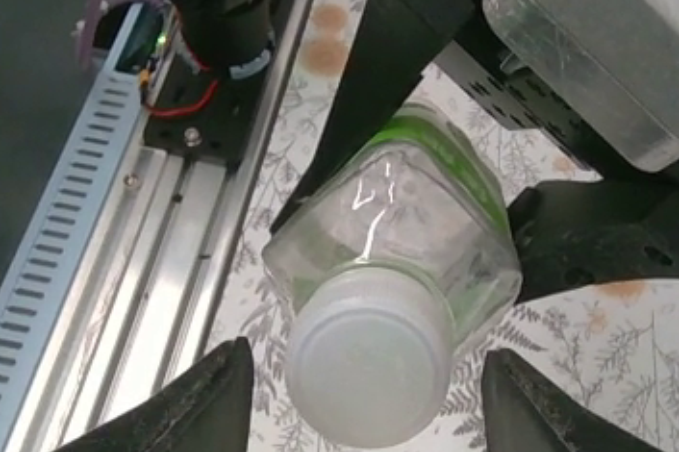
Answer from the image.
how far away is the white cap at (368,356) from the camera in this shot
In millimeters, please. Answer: 141 millimeters
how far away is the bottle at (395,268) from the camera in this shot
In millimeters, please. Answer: 162 millimeters
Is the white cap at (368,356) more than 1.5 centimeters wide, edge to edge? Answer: Yes
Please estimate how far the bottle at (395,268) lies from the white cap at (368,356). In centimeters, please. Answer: 2.7 centimeters
